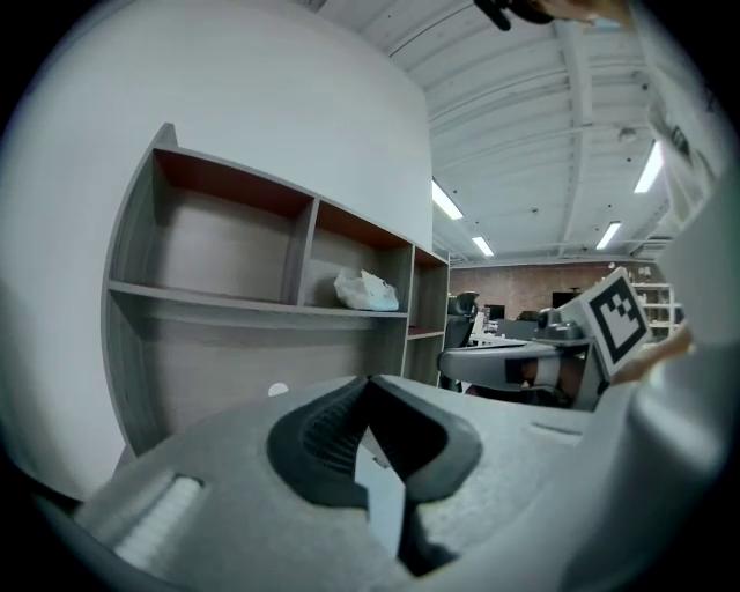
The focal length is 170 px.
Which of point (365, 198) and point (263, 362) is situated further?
point (365, 198)

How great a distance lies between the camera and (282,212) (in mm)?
353

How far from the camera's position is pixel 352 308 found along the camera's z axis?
385 mm

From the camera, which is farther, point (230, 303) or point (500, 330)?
point (500, 330)

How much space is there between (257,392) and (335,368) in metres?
0.219

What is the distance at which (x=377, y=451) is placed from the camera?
0.348m

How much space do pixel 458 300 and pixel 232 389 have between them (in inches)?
50.62

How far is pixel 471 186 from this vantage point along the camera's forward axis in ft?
7.007

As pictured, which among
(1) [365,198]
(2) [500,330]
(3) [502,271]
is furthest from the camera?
(3) [502,271]

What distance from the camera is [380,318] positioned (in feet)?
1.824

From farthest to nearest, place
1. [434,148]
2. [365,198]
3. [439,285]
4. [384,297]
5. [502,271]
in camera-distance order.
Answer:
[502,271]
[434,148]
[439,285]
[365,198]
[384,297]

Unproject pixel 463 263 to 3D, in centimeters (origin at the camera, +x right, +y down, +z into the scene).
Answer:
(295.5, -102.9, 514.7)

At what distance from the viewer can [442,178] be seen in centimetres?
211.3

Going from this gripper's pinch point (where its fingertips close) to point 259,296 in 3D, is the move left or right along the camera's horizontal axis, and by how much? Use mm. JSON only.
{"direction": "left", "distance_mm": 252}

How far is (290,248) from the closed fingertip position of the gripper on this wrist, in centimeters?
35.2

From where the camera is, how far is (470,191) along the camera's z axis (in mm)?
2248

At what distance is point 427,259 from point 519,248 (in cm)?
504.5

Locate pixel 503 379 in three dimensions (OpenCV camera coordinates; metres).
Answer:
(0.100, 0.064, 0.105)

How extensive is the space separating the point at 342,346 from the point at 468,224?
12.664 ft

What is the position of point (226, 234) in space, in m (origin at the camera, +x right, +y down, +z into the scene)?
(-0.303, -0.128, 0.294)

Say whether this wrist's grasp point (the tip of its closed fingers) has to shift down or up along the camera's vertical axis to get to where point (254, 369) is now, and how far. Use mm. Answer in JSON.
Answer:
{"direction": "down", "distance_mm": 115}

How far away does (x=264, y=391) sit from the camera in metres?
0.346

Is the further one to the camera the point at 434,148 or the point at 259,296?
the point at 434,148

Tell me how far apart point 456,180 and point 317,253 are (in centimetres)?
263.3

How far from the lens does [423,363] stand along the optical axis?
681mm

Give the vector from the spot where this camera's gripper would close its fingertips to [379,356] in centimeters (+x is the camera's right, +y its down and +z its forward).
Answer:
(2.2, 14.5, 43.3)

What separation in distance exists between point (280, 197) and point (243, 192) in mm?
77
